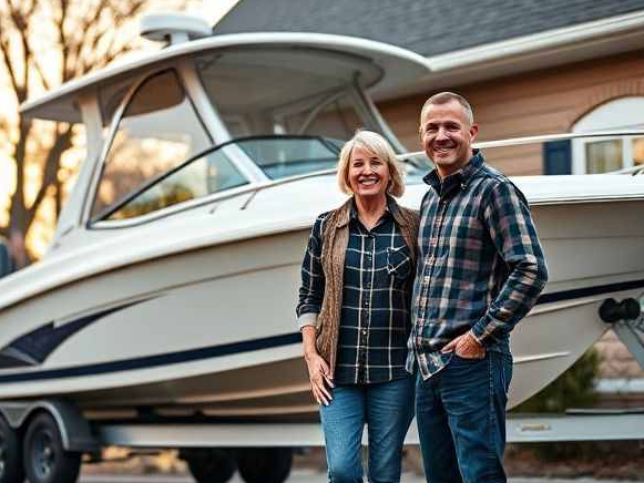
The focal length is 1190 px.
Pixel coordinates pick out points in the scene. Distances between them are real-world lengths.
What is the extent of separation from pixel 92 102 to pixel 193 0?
12131mm

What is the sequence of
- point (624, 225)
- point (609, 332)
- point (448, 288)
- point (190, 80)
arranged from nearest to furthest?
1. point (448, 288)
2. point (624, 225)
3. point (190, 80)
4. point (609, 332)

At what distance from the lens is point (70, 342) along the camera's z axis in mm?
8744

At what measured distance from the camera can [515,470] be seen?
32.0ft

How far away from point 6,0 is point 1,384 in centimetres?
1175

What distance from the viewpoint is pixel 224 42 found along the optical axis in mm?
7998

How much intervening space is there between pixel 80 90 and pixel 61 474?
2939mm

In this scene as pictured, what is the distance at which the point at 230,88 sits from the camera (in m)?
8.61

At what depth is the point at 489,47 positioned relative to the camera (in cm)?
1008

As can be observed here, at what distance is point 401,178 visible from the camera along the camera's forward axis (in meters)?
4.71

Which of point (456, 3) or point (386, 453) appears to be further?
point (456, 3)

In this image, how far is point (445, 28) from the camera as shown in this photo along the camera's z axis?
1107 cm

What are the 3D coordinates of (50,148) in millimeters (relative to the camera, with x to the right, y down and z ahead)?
(-4755, -1621, 20800)

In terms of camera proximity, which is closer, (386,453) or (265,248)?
(386,453)

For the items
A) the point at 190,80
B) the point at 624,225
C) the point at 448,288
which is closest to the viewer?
the point at 448,288

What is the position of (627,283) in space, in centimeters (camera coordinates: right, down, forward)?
(171, 23, 667)

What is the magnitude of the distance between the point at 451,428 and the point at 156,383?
449 centimetres

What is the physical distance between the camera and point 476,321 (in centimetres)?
410

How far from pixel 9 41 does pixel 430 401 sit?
1725 cm

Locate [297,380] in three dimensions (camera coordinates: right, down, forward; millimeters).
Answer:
(-154, 878, 7511)

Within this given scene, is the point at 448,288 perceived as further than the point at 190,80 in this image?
No

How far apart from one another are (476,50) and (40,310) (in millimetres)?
4236

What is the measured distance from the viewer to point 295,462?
12567mm
